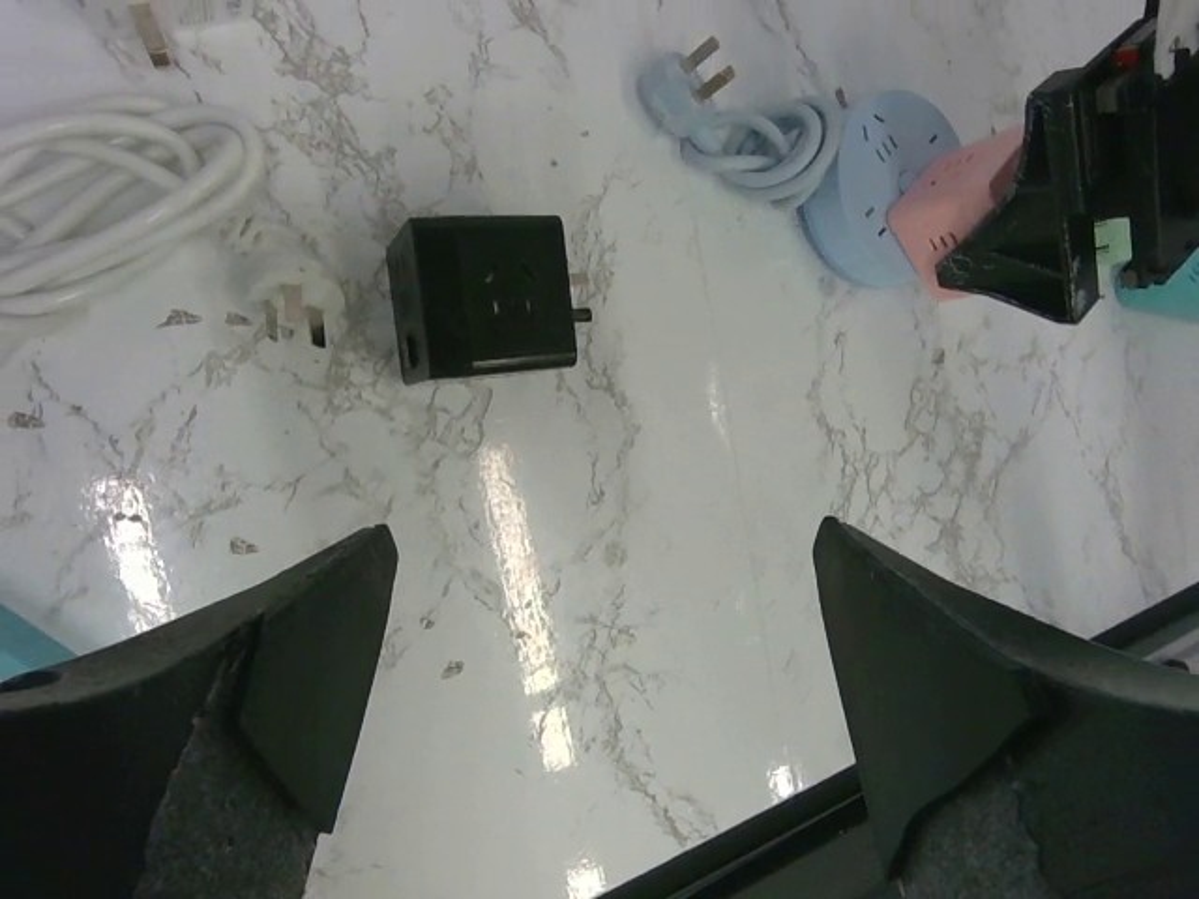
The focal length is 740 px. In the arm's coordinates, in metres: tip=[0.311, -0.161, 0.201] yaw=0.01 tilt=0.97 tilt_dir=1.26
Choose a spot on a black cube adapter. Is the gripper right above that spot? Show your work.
Black cube adapter: pixel (480, 281)
Spot straight below the gripper: (426, 501)
Offset right in the image: about 0.007 m
Offset up in the image: about 0.084 m
Image right, in the arm's axes = (cos(yaw), sin(yaw)) = (cos(0.01), sin(0.01)) = (1.000, 0.010)
Image up, in the arm's axes = (-sin(yaw), cos(yaw)) = (-0.010, 1.000)
Move = offset right * image right + offset up * image up = 0.007 * (1.000, 0.010) + 0.084 * (-0.010, 1.000) = (0.006, 0.084) m
Goal = tip + move = (0.311, -0.161) + (0.006, 0.084) = (0.317, -0.077) m
Length of the move = sqrt(0.006^2 + 0.084^2) = 0.084 m
Lined up (within 0.02 m)? 0.084 >= 0.02, so no
